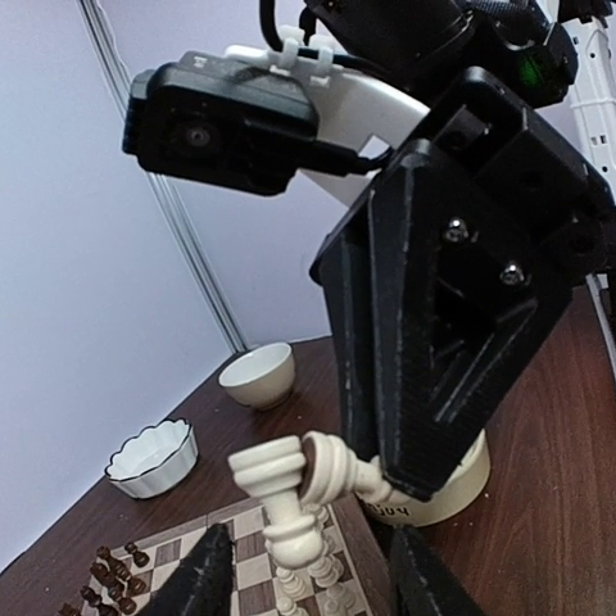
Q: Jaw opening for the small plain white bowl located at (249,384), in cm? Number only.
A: 10.3
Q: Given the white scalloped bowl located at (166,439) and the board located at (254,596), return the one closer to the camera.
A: board
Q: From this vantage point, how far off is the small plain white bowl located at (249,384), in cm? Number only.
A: 57.3
